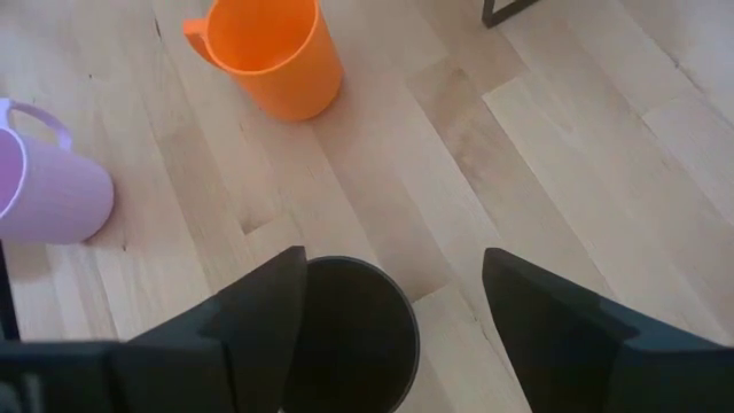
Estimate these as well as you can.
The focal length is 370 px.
Query: To grab the handle at (54, 122), should the gripper move toward the left or right side of the image?
Result: left
Query: Moving straight at a fixed speed, which of the black tumbler at (348, 281) or the orange mug at (260, 38) would take the camera fewer seconds to touch?
Result: the black tumbler
Query: If the image were rotated 90 degrees clockwise, would the black tumbler at (348, 281) be below or above the handle at (54, 122)?
Result: below
Query: Pulled directly away from the camera, would the handle at (54, 122) lead the way ahead of the black tumbler at (348, 281)?
Result: yes
